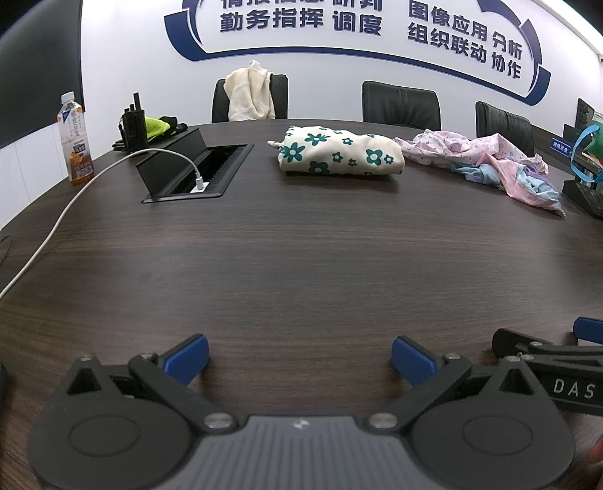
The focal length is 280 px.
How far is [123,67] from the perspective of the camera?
1.590m

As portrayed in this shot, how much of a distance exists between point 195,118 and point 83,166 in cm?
211.0

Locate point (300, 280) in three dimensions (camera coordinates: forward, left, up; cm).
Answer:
(20.4, 0.1, -0.6)

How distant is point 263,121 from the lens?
2.772 ft

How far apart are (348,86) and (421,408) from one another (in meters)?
2.604

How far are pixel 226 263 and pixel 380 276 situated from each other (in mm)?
122

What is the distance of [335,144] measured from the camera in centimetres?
35.3

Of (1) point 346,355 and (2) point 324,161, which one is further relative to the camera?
(2) point 324,161

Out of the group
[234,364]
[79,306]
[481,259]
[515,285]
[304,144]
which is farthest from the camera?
[304,144]

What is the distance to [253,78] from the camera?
1384 mm

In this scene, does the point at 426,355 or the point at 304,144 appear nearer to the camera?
the point at 426,355

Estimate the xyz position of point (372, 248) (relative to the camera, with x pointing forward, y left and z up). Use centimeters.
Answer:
(23.9, -6.2, 2.1)

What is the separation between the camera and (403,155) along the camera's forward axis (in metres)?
0.484

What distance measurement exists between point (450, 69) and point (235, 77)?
1.988 m

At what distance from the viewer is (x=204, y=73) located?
1891 millimetres

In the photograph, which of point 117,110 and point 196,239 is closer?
point 196,239

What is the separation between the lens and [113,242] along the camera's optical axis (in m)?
0.247

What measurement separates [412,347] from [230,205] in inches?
9.95

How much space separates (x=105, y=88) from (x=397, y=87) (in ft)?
7.719

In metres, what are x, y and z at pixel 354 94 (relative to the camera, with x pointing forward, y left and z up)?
(2.074, -0.463, 1.573)

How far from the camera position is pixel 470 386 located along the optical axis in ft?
0.255

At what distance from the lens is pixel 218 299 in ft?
0.613

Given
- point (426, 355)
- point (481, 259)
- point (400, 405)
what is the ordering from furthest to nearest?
point (481, 259) → point (426, 355) → point (400, 405)
